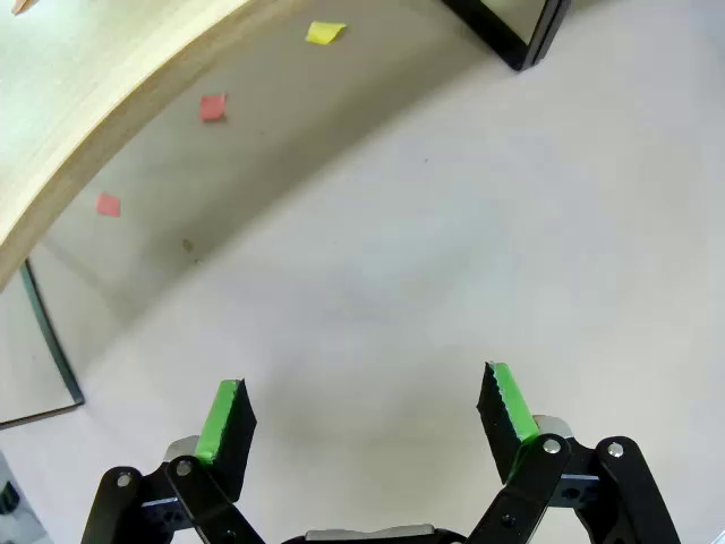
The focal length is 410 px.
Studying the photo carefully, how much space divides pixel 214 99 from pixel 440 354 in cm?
22.6

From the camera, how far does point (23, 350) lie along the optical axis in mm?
268

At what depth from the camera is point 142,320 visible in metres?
0.25

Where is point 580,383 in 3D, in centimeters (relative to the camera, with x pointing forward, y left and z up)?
(22.1, -13.3, -6.4)

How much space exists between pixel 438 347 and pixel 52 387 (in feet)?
1.00

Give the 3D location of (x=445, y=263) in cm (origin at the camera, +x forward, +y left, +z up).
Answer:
(23.4, -4.8, 0.8)

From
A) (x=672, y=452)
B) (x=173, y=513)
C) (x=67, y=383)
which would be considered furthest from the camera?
(x=67, y=383)

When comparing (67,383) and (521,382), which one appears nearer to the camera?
(521,382)

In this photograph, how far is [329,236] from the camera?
0.24m

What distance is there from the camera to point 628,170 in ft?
0.73

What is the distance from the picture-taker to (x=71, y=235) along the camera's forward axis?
0.871ft

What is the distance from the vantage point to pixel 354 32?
0.25 m

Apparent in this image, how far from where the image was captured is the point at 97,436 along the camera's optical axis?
10.05 inches

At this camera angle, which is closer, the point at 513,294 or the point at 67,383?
the point at 513,294

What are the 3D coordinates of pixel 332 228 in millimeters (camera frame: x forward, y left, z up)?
(242, 18, 29)

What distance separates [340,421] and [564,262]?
0.17 metres

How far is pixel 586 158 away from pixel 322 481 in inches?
10.36

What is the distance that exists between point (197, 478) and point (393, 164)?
202 millimetres

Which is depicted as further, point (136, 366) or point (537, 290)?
point (136, 366)

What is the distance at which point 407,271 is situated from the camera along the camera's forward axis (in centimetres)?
23.6

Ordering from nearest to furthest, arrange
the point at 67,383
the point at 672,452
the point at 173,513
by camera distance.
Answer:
1. the point at 173,513
2. the point at 672,452
3. the point at 67,383

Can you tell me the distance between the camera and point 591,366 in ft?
0.72

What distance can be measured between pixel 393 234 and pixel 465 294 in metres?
0.05
